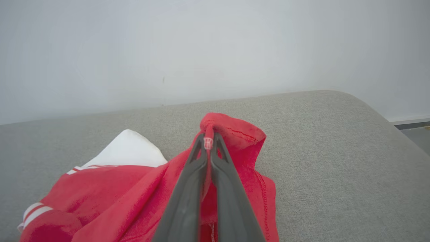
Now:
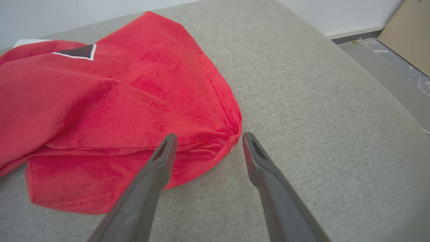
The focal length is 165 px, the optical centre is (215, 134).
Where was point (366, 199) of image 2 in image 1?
out of view
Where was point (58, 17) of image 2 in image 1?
[149, 91]
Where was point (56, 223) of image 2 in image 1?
out of view
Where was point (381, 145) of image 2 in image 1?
out of view
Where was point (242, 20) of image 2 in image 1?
[347, 140]
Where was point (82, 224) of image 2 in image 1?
out of view
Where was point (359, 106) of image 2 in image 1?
out of view
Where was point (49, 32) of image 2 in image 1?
[137, 101]
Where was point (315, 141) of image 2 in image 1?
out of view
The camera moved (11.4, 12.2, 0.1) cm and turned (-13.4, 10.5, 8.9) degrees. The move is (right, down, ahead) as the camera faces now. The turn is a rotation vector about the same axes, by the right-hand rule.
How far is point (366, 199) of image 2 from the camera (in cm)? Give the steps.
Match in image 1: out of view, so can't triangulate
Depth by eye ~ 15.2 cm
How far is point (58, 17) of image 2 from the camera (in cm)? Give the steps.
Match in image 1: (149, 91)
Lens distortion: too large to triangulate
Depth by eye ~ 42.8 cm
